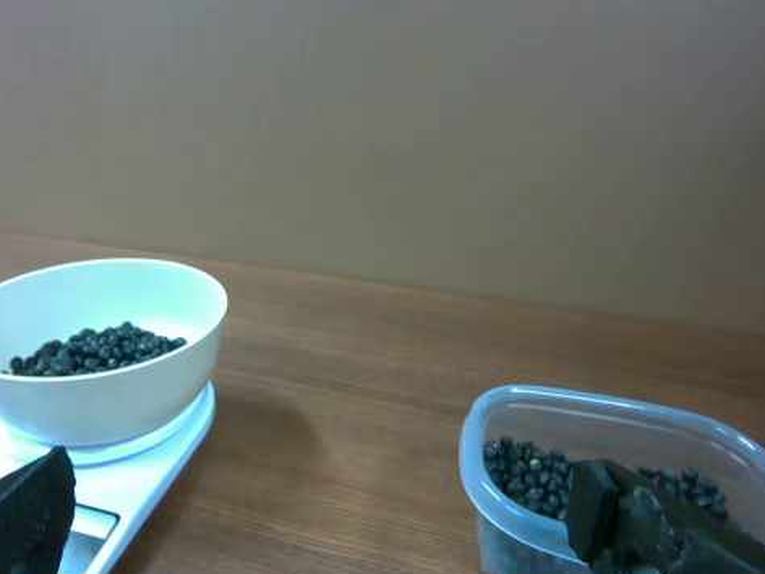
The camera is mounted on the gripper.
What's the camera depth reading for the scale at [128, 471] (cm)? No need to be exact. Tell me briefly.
Roughly 32 centimetres from the viewpoint.
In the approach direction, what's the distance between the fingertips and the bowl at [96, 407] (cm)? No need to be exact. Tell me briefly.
The bowl at [96, 407]: 16 centimetres.
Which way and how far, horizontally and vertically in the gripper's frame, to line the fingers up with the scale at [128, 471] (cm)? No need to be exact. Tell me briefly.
The gripper should go 12 centimetres left and 16 centimetres down.
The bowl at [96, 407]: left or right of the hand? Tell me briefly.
The bowl at [96, 407]? left.
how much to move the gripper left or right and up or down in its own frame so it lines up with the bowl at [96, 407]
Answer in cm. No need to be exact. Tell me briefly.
Move 13 centimetres left and 10 centimetres down.
